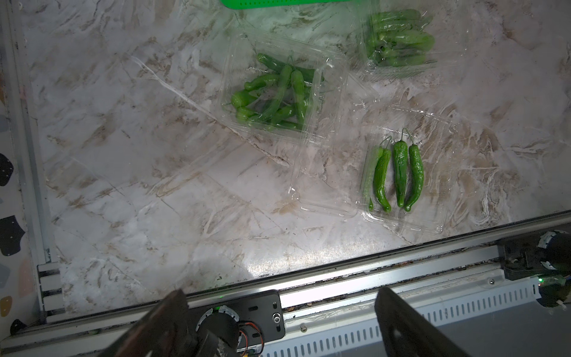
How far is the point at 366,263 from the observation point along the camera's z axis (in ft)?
1.135

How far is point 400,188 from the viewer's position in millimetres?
342

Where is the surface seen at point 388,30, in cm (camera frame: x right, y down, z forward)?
(17.1, -23.2, 32.4)

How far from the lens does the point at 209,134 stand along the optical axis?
0.325 metres

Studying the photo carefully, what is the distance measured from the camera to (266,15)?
0.337 m

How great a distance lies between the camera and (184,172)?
320 mm

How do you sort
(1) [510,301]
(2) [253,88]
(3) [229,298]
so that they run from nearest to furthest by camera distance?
1. (2) [253,88]
2. (3) [229,298]
3. (1) [510,301]

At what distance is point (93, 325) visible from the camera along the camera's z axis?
0.301m

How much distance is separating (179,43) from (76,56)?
0.502 feet

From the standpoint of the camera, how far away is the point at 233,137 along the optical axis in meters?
0.329

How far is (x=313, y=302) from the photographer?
341mm

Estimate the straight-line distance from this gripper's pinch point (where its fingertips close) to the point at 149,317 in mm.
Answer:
54

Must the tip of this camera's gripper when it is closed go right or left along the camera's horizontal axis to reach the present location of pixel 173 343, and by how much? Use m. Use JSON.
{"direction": "left", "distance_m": 0.046}

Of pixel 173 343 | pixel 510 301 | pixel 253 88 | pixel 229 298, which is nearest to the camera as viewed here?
pixel 173 343

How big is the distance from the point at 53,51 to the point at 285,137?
1.226 ft

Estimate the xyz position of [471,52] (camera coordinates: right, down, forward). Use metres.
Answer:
(0.353, -0.232, 0.375)

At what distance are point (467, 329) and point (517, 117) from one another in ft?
1.257

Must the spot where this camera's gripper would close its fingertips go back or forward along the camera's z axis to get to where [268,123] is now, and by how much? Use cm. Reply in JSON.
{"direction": "forward", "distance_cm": 19.6}

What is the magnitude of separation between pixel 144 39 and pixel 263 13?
0.195 meters

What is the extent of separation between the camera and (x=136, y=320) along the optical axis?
0.308 m

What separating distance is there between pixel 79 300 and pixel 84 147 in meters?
0.218

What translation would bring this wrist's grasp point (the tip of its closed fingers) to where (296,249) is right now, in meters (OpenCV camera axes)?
(0.024, 0.052, 0.240)

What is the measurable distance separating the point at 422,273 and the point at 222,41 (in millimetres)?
509

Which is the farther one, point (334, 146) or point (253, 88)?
point (334, 146)

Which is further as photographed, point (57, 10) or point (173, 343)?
point (57, 10)

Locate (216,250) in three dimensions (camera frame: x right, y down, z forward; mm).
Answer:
(-106, 100, 322)
